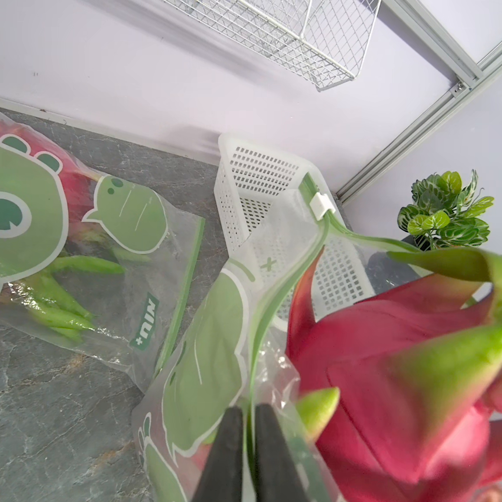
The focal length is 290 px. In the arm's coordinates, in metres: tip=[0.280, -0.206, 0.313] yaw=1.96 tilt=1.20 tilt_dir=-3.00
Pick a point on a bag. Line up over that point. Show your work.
Bag: pixel (6, 235)
Going straight down, the gripper lands at: (189, 439)
Offset right in the picture ~ -0.135 m
Offset up in the picture ~ 0.164 m
Picture right, in the arm's axes = (cos(yaw), sin(yaw)) = (cos(1.96), sin(1.96)) = (-0.379, 0.925)
Picture up, in the arm's axes = (-sin(yaw), cos(yaw)) = (-0.925, -0.379)
Move = offset right * picture right + offset up * picture up = -0.135 * (-0.379, 0.925) + 0.164 * (-0.925, -0.379) = (-0.101, -0.187) m
Target = tip + move = (0.280, -0.206) + (-0.101, -0.187) = (0.179, -0.393) m
Length of the move = sqrt((-0.101)**2 + (-0.187)**2) = 0.213 m
Lined up before moving (within 0.02 m)? 0.213 >= 0.02, so no
